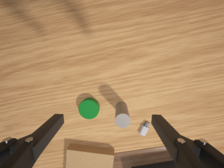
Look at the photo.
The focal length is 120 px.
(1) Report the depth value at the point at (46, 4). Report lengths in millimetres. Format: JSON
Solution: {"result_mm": 275}
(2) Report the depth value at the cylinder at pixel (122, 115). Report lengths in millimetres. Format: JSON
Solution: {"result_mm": 236}
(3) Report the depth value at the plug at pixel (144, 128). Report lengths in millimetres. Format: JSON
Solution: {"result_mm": 311}
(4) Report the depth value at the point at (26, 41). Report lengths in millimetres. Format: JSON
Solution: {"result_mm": 292}
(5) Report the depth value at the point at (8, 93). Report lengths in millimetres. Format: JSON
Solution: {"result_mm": 319}
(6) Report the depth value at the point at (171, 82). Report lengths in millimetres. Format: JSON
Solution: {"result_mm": 297}
